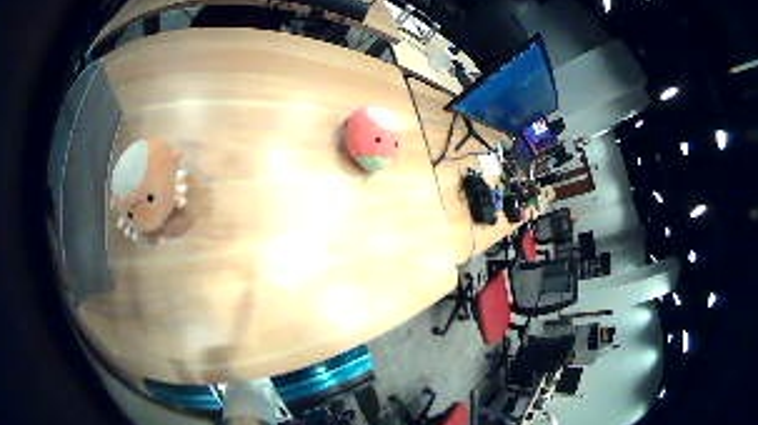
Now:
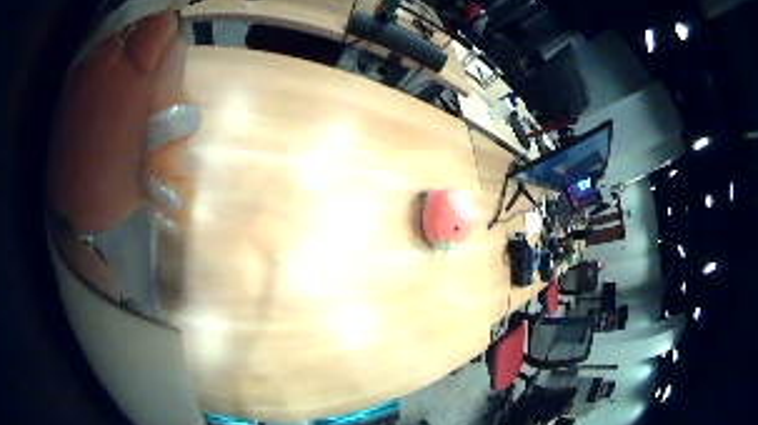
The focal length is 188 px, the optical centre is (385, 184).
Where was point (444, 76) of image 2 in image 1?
[367, 24]
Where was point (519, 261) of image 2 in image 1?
[476, 196]
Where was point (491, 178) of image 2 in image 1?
[436, 120]
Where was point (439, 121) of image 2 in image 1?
[361, 62]
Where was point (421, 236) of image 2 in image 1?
[349, 159]
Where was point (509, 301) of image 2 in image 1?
[473, 241]
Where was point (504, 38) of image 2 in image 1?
[454, 6]
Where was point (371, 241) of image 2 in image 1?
[293, 164]
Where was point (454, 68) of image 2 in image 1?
[380, 20]
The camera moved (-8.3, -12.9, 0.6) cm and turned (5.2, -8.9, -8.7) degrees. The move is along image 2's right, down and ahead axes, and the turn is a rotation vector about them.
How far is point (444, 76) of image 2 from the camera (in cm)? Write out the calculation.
Same point in image 1: (367, 24)
Lens distortion: too large to triangulate
Estimated depth ≈ 52.2 cm
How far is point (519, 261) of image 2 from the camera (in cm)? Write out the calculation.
Same point in image 1: (476, 196)
Lens distortion: too large to triangulate
Estimated depth ≈ 58.4 cm
